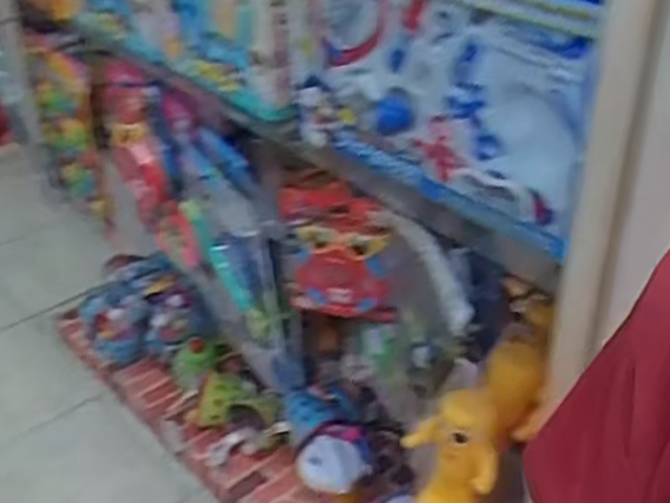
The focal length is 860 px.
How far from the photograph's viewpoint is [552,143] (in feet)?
2.770

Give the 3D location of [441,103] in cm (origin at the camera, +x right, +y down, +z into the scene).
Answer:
(11.3, -15.7, 91.6)

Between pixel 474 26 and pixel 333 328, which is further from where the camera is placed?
pixel 333 328

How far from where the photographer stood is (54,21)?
157.9 cm

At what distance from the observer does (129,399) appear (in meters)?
1.923

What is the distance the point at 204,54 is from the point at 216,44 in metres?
0.028

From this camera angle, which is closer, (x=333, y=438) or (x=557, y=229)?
(x=557, y=229)

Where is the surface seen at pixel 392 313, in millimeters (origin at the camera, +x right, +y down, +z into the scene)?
(83, 90, 1252)

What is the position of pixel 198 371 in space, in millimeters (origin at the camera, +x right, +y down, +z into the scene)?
(-281, 247, 1786)

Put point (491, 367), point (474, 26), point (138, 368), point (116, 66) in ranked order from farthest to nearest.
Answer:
point (138, 368) > point (116, 66) > point (491, 367) > point (474, 26)

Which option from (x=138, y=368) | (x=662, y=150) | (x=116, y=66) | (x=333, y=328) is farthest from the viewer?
(x=138, y=368)

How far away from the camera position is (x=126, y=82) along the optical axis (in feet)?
4.762

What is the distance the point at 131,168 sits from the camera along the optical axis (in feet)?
4.989

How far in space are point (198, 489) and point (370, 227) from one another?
83.8 cm

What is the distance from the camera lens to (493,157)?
88.7 centimetres

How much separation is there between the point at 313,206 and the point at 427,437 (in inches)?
13.48

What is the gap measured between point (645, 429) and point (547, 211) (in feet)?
1.989

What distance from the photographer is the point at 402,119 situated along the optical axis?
0.954 metres

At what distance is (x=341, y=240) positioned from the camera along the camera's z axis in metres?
1.197

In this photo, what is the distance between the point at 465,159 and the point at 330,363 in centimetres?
90.2

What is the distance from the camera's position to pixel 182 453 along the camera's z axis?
1828mm

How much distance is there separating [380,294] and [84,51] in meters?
0.689

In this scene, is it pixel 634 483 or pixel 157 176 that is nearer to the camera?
pixel 634 483
